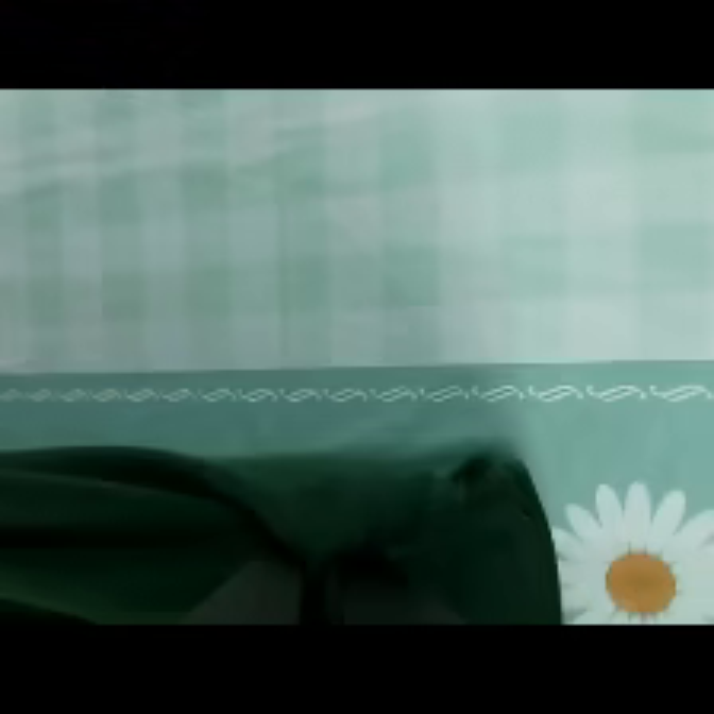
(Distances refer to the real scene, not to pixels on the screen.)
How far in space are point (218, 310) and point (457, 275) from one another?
178 millimetres

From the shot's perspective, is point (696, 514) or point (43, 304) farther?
point (43, 304)

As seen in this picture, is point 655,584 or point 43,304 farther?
point 43,304

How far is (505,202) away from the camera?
1.499ft

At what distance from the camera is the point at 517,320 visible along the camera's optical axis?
458 mm

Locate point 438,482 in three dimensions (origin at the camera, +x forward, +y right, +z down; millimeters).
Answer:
(482, 85, 57)

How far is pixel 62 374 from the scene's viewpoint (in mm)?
587

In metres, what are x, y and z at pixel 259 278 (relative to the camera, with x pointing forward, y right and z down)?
(0.526, -0.036, -0.085)

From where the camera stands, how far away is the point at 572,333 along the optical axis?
1.464 feet

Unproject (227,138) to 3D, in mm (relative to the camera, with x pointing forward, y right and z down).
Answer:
(526, -59, -186)

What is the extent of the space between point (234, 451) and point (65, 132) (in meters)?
0.29

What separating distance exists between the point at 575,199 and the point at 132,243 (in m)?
0.32

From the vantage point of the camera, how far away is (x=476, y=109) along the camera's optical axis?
460 mm

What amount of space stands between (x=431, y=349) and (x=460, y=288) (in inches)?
1.70

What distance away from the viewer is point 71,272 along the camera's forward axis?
59.0cm

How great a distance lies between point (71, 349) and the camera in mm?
598

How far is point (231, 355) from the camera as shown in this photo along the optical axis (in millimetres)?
539

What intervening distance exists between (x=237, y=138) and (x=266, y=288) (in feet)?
0.36

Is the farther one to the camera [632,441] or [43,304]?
[43,304]

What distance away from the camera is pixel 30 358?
2.024 feet
